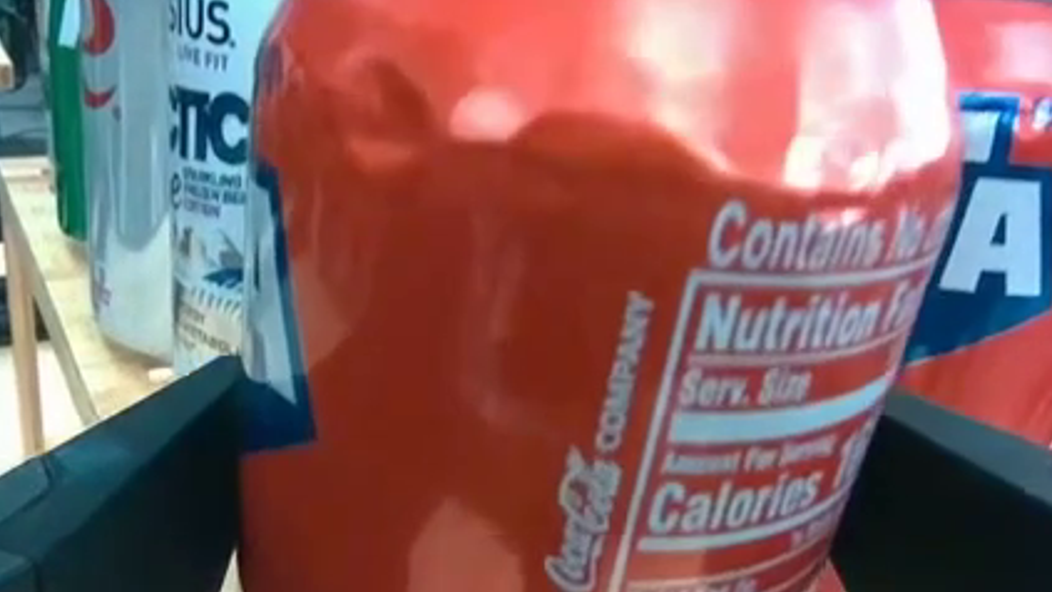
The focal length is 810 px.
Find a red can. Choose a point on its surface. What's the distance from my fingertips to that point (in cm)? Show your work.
Where the fingertips would meet: pixel (540, 396), depth ≈ 10.9 cm
Red can: pixel (593, 319), depth ≈ 5.7 cm
Ahead = object depth - fingertip depth = 5.7 - 10.9 = -5.2 cm
Right of the fingertips ≈ -0.1 cm
Down from the fingertips ≈ -1.4 cm
Total distance = √(ahead² + right² + down²) = √((-5.2)² + (-0.1)² + (-1.4)²) = 5.4 cm
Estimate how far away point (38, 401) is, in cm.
40.7
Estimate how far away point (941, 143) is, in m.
0.062
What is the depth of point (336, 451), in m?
0.068
